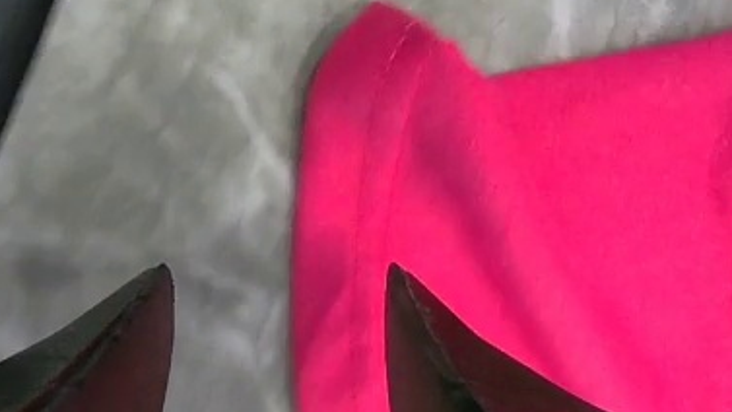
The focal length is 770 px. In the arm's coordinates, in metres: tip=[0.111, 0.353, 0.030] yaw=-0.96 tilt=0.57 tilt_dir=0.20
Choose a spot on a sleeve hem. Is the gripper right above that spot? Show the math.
Sleeve hem: at (346, 315)
Where the gripper would land: (256, 246)
Error right in the picture ≈ 0.019 m
Error up in the picture ≈ -0.015 m
Picture right, in the arm's axes = (cos(yaw), sin(yaw)) = (cos(-0.96), sin(-0.96)) = (0.574, -0.819)
Picture up, in the arm's axes = (-sin(yaw), cos(yaw)) = (0.819, 0.574)
Move = error right · picture right + error up · picture up = 0.019 · (0.574, -0.819) + (-0.015) · (0.819, 0.574) = (-0.001, -0.024) m
Target = tip + move = (0.111, 0.353) + (-0.001, -0.024) = (0.110, 0.329) m
Distance to move = √((-0.001)² + (-0.024)²) = 0.024 m
Lined up (within 0.02 m)? 0.024 ≥ 0.02, so no
